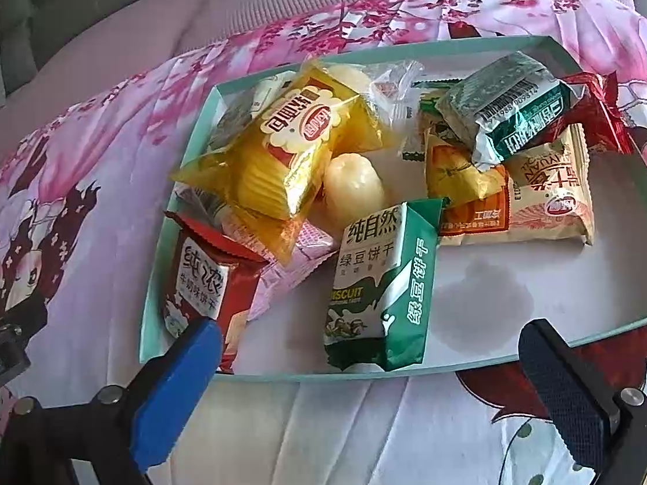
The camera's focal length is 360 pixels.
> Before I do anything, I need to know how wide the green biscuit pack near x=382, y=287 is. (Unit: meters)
0.046 m or so.
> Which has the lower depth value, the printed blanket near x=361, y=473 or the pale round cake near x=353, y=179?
Closer: the printed blanket
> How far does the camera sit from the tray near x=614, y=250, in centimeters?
Somewhere near 16.6 cm.
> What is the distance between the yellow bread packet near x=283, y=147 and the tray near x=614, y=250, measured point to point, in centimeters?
Close to 18.2 cm.
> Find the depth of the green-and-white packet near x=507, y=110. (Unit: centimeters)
Approximately 15.6 cm.
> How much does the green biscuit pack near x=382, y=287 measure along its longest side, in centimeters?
Probably 7.0 cm.
